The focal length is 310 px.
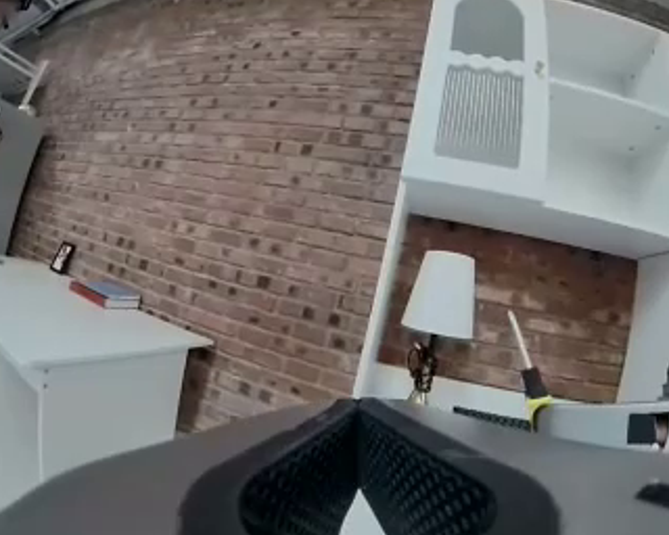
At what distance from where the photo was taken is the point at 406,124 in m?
0.967

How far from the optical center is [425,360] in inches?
26.49

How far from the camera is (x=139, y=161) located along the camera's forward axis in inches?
48.47

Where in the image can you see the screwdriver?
(529, 370)

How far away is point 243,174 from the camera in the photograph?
1.086 m

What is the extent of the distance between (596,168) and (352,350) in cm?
92.1

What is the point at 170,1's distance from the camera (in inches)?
54.12

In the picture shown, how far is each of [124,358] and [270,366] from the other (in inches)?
17.27

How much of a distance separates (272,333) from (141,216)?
0.752 meters

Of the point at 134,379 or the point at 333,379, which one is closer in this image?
the point at 134,379

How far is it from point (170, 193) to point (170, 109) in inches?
16.33

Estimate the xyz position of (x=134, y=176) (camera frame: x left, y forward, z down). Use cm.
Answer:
(87.2, 122.5, -38.4)

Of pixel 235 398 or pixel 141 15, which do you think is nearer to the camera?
pixel 235 398

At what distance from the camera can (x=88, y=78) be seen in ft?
4.773

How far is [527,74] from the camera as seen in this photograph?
574 millimetres

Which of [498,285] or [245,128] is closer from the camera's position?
[498,285]

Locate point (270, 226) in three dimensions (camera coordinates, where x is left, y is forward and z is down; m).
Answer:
(0.213, 1.038, -0.135)

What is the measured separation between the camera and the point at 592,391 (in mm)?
743
